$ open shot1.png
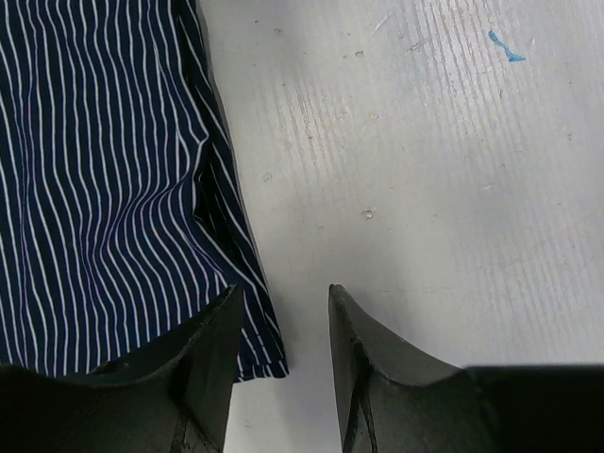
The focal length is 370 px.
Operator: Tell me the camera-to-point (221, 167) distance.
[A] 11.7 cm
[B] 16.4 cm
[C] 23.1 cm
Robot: B
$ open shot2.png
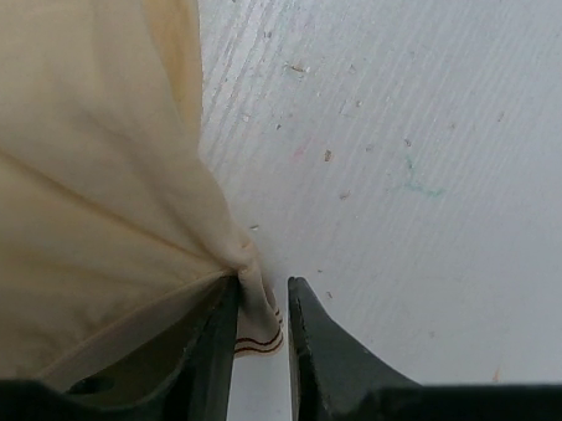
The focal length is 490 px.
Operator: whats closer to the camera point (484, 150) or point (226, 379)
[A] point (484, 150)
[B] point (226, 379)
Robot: B
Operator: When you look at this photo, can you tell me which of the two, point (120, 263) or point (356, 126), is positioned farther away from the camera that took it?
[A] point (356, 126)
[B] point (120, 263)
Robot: A
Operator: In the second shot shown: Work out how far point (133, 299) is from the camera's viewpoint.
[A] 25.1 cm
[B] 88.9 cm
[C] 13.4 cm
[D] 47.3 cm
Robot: C
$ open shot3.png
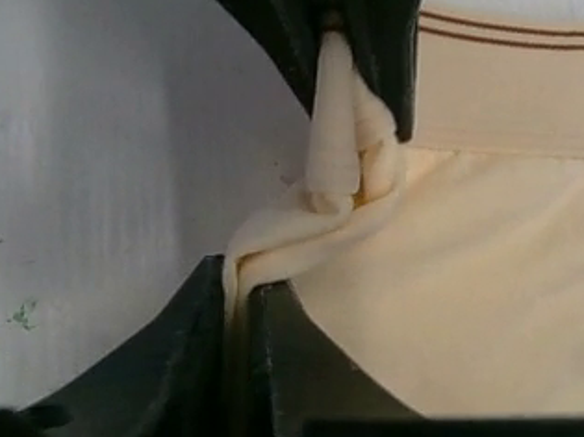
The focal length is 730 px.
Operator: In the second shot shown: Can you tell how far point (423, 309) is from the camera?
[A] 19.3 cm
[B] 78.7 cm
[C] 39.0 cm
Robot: A
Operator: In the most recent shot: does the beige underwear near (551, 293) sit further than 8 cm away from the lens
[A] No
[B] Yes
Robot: B
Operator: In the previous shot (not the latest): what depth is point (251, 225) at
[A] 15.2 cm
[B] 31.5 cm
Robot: A
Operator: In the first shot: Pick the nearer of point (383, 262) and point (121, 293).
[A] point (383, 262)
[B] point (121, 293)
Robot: A
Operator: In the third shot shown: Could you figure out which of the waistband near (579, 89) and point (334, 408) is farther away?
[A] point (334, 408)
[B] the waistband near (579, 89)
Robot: B
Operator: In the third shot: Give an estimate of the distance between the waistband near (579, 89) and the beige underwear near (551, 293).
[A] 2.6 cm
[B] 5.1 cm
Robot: B
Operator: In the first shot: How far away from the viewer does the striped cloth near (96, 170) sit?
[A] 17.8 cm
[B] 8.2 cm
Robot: A
